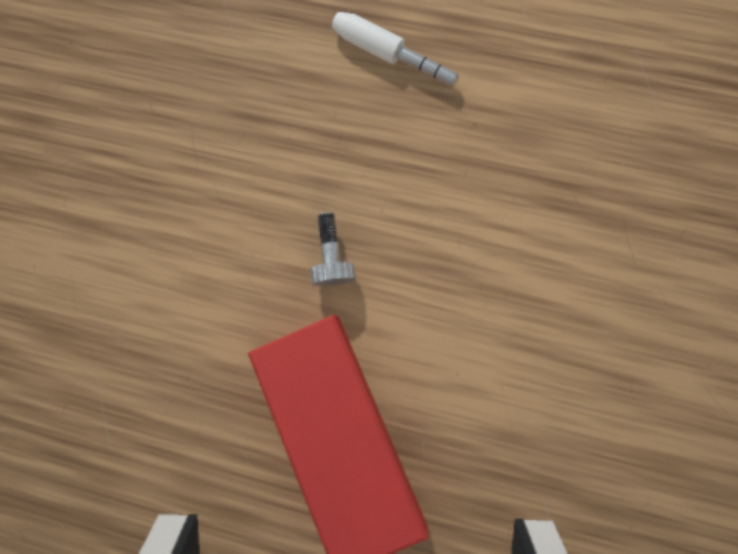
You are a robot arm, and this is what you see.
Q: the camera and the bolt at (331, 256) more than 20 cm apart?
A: yep
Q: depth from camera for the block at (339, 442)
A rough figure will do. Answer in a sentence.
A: In this image, the depth of the block at (339, 442) is roughly 24 cm.
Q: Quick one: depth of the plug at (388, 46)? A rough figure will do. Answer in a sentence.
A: From the lens, the plug at (388, 46) is about 27 cm away.
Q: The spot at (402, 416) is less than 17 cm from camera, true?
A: nope
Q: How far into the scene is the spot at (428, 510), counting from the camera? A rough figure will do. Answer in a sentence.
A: The spot at (428, 510) lies at roughly 25 cm from the camera.
